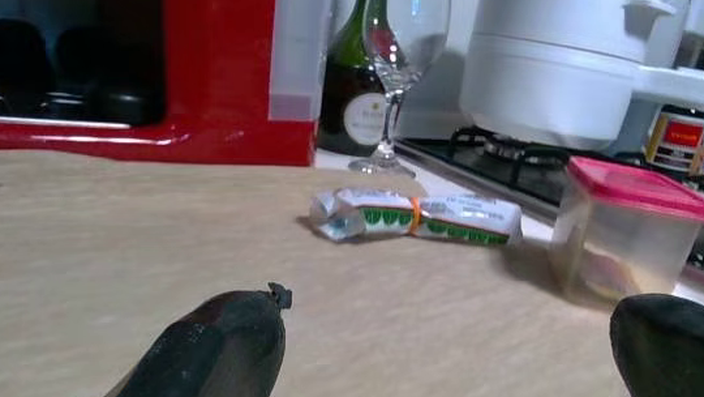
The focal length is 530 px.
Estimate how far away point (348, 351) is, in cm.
20.6
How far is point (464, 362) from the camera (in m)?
0.21
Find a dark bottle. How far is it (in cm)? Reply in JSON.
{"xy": [352, 95], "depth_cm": 53.3}
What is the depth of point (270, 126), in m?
0.38
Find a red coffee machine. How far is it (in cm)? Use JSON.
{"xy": [170, 54], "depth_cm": 33.0}
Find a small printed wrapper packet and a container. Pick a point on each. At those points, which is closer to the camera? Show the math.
Small printed wrapper packet: at (346, 213), depth: about 31.5 cm
Container: at (627, 226), depth: about 27.2 cm
Depths: 27.2 < 31.5
Answer: container
